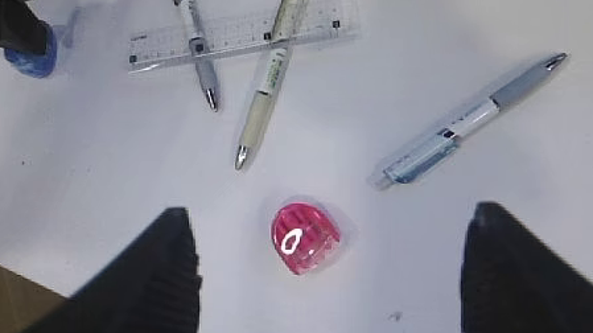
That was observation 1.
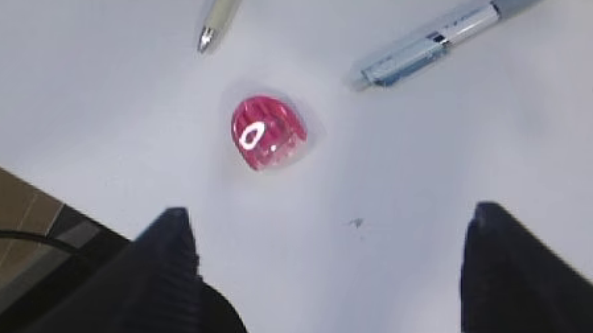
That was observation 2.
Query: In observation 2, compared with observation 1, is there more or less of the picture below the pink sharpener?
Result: more
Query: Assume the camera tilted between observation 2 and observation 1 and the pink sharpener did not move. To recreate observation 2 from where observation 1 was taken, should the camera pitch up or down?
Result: down
